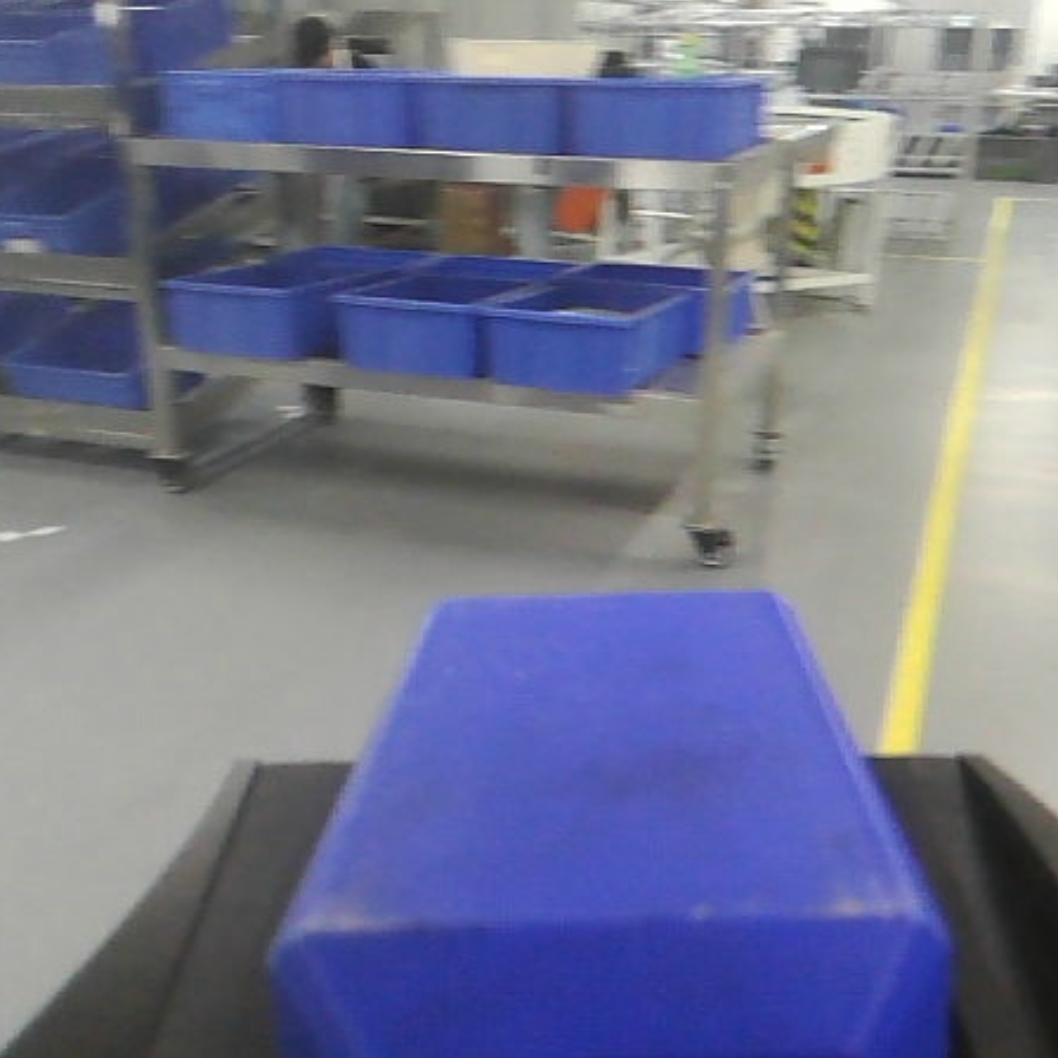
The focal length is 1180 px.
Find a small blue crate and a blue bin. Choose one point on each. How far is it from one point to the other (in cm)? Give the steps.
Small blue crate: pixel (643, 119), depth ≈ 232.9 cm
Blue bin: pixel (617, 889), depth ≈ 7.4 cm
Offset in the image plane ≈ 81.6 cm
Depth offset = 232.9 − 7.4 = 225.5 cm
Distance = √(offset in the image plane² + depth offset²) = √(81.6² + 225.5²) = 239.8 cm
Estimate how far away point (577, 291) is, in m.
2.93
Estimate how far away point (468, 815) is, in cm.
8.3
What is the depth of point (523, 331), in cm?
247.4
